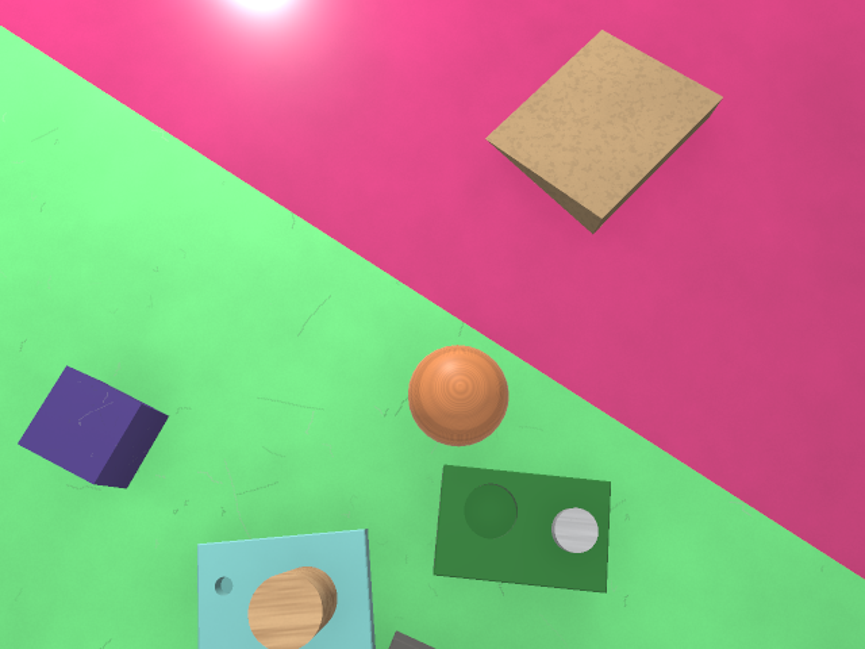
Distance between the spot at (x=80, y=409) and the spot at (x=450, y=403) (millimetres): 139
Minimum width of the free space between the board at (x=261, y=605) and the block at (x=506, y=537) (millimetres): 25
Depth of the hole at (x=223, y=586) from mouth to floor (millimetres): 9
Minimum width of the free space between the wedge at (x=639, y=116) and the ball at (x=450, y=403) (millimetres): 78
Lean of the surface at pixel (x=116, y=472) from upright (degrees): 0
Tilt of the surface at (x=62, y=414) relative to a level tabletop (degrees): 0
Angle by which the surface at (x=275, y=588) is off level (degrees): 0
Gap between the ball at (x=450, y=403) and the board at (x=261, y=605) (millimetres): 43
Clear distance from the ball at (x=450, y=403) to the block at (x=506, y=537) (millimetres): 8
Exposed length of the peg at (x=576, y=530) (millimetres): 8
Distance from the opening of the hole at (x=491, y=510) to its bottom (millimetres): 6
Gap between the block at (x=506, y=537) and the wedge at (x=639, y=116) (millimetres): 109
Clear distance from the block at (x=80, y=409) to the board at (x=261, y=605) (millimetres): 41
